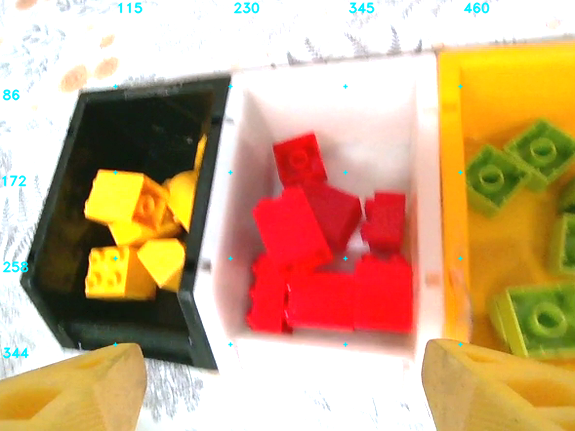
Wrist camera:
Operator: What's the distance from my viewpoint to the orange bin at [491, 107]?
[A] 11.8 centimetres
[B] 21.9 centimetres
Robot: [B]
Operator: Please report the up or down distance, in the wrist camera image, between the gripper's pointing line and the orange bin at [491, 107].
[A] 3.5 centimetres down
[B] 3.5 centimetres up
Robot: [B]
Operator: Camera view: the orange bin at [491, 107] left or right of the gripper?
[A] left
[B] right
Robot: [B]
